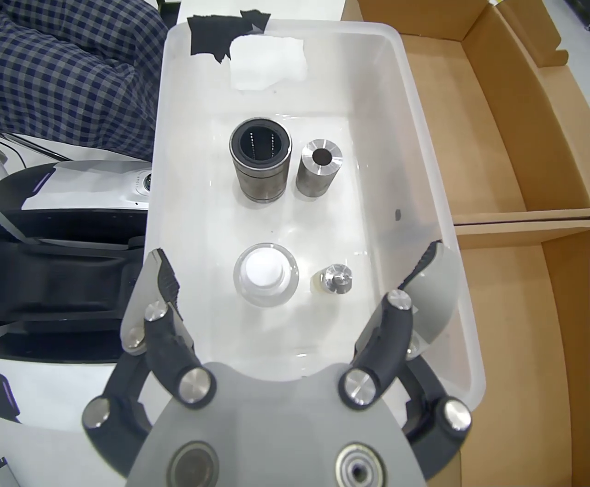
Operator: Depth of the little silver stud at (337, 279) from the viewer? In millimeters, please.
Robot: 177 millimeters
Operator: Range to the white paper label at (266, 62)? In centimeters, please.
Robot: 20.3 centimeters
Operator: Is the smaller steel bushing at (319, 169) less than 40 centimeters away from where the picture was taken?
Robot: yes
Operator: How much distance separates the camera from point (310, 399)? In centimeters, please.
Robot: 5.5 centimeters
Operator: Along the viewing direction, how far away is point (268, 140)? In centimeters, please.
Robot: 19.4 centimeters
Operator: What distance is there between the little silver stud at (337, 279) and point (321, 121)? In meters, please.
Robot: 0.201 meters
